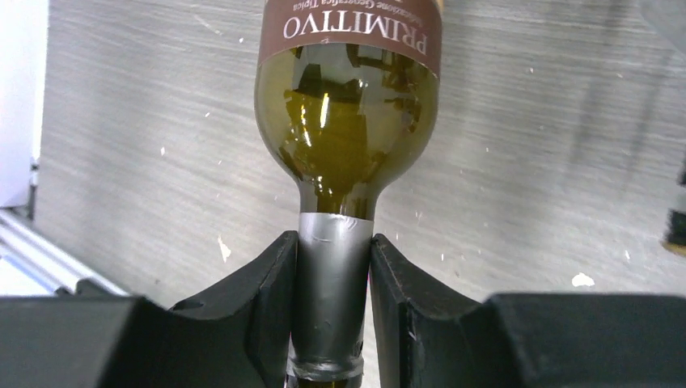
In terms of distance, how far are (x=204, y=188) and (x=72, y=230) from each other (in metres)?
0.232

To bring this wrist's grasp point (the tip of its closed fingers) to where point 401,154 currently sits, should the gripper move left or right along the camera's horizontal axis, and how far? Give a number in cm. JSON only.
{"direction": "right", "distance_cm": 2.6}

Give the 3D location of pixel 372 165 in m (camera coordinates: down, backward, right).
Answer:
(-0.011, -0.122, 0.012)

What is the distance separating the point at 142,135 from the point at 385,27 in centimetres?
32.9

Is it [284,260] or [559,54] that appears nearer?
[284,260]

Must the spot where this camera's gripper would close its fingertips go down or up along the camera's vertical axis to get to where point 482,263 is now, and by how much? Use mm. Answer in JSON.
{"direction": "down", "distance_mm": 25}

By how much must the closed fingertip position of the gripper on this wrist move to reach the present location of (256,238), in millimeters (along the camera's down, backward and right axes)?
(18, -160, -70)

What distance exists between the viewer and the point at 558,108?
8.11 inches

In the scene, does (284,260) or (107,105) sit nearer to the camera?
(284,260)

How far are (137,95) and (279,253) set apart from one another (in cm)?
32.9

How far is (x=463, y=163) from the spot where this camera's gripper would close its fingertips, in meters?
0.126

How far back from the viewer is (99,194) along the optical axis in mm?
399

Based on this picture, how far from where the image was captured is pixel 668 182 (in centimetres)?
18.8

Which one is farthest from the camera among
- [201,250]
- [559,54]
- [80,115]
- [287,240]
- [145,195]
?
[80,115]

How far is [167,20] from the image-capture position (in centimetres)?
33.0

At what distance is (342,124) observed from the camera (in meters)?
0.115

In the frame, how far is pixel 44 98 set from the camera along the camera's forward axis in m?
0.429

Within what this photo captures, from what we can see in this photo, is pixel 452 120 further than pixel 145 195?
No

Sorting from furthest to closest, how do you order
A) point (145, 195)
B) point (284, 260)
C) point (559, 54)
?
1. point (145, 195)
2. point (559, 54)
3. point (284, 260)

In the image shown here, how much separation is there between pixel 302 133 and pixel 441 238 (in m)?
0.157

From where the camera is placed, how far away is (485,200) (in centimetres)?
22.8

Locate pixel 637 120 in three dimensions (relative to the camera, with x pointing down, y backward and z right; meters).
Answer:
(-0.043, -0.191, 0.165)

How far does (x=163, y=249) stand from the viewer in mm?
362

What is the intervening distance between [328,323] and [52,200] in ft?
1.594

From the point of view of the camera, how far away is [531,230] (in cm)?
21.8

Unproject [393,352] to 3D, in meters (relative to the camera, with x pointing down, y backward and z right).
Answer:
(0.038, -0.086, 0.014)

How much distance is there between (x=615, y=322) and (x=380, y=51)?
10.0 cm
